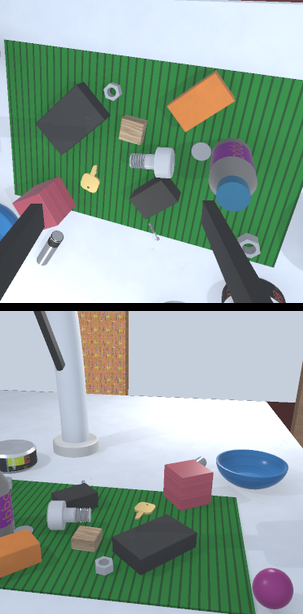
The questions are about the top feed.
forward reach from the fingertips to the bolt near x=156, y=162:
17.2 cm.
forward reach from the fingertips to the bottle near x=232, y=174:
10.2 cm.
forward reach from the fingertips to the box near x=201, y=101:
15.9 cm.
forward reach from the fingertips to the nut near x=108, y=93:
21.4 cm.
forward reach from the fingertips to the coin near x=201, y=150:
19.0 cm.
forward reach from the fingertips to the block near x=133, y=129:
19.7 cm.
